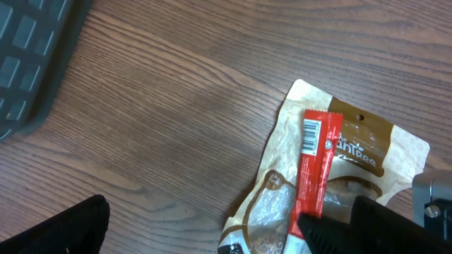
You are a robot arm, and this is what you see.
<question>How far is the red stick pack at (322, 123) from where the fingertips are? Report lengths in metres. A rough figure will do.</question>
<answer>0.16 m.</answer>
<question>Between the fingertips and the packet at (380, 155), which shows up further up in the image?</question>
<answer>The packet at (380, 155) is further up in the image.</answer>
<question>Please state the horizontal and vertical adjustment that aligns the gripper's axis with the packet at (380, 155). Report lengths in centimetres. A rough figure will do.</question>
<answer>Shift 15 cm right and 5 cm down.</answer>
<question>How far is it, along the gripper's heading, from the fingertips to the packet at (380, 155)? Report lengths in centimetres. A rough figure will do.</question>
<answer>About 12 cm.</answer>
